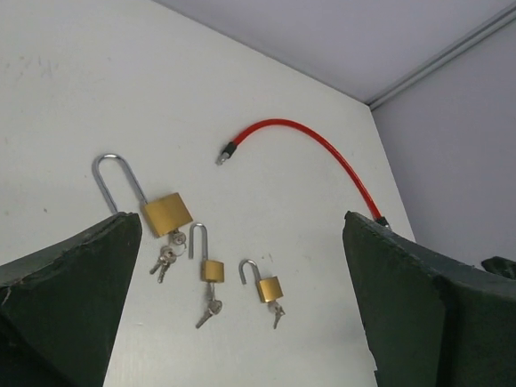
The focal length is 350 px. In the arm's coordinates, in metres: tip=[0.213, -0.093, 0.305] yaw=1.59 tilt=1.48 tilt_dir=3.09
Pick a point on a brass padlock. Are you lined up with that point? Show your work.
Brass padlock: at (213, 269)
Spot straight below the gripper: (67, 321)
Gap right in the picture ≈ 0.159 m
Gap up in the picture ≈ 0.083 m
Picture right, in the arm's axes = (cos(yaw), sin(yaw)) = (cos(1.59), sin(1.59)) = (-0.019, 1.000)
Picture up, in the arm's axes = (-sin(yaw), cos(yaw)) = (-1.000, -0.019)
Move = gap right * picture right + gap up * picture up = 0.159 * (-0.019, 1.000) + 0.083 * (-1.000, -0.019) = (-0.086, 0.157) m
Target = tip + move = (0.213, -0.093) + (-0.086, 0.157) = (0.127, 0.064) m
Length of the move = sqrt((-0.086)^2 + 0.157^2) = 0.179 m
Lined up (within 0.02 m)? 0.179 >= 0.02, so no
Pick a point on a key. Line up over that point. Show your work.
Key: at (214, 304)
Spot straight below the gripper: (67, 321)
Gap right in the picture ≈ 0.167 m
Gap up in the picture ≈ 0.040 m
Picture right, in the arm's axes = (cos(yaw), sin(yaw)) = (cos(1.59), sin(1.59)) = (-0.019, 1.000)
Picture up, in the arm's axes = (-sin(yaw), cos(yaw)) = (-1.000, -0.019)
Move = gap right * picture right + gap up * picture up = 0.167 * (-0.019, 1.000) + 0.040 * (-1.000, -0.019) = (-0.043, 0.166) m
Target = tip + move = (0.213, -0.093) + (-0.043, 0.166) = (0.170, 0.073) m
Length of the move = sqrt((-0.043)^2 + 0.166^2) = 0.171 m
Already lined up (within 0.02 m)? 0.171 >= 0.02, so no
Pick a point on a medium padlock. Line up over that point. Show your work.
Medium padlock: at (270, 289)
Spot straight below the gripper: (67, 321)
Gap right in the picture ≈ 0.256 m
Gap up in the picture ≈ 0.072 m
Picture right, in the arm's axes = (cos(yaw), sin(yaw)) = (cos(1.59), sin(1.59)) = (-0.019, 1.000)
Picture up, in the arm's axes = (-sin(yaw), cos(yaw)) = (-1.000, -0.019)
Move = gap right * picture right + gap up * picture up = 0.256 * (-0.019, 1.000) + 0.072 * (-1.000, -0.019) = (-0.077, 0.255) m
Target = tip + move = (0.213, -0.093) + (-0.077, 0.255) = (0.136, 0.162) m
Length of the move = sqrt((-0.077)^2 + 0.255^2) = 0.266 m
Already lined up (within 0.02 m)? 0.266 >= 0.02, so no
